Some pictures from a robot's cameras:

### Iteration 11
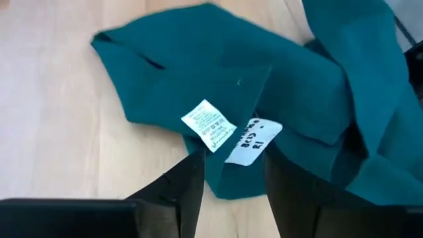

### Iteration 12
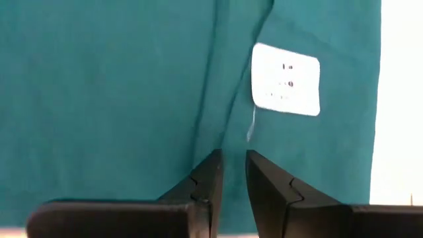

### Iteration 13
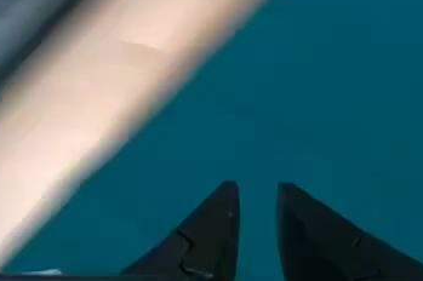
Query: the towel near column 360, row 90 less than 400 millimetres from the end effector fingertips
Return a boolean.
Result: true
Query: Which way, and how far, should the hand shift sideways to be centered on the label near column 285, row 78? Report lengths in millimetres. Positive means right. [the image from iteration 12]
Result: 35
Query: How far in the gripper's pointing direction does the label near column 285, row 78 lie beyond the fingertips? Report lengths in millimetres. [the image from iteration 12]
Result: 40
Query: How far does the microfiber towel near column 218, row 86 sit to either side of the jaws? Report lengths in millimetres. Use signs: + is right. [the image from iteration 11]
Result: -6
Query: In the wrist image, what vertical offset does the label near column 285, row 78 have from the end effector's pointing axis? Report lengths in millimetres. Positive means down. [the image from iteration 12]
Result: -34
